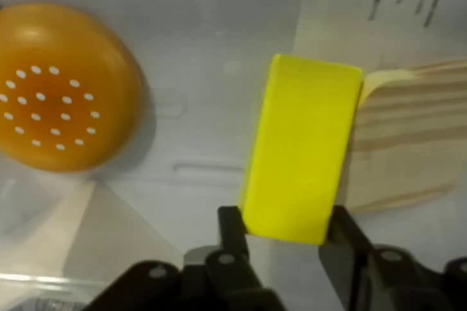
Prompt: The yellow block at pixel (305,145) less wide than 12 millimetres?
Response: no

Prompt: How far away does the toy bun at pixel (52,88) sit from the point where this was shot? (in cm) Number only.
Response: 17.5

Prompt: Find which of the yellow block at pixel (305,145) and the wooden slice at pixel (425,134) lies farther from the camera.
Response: wooden slice

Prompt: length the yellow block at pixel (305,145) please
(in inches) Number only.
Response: 2.4

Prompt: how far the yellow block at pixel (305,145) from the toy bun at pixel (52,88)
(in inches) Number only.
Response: 3.7

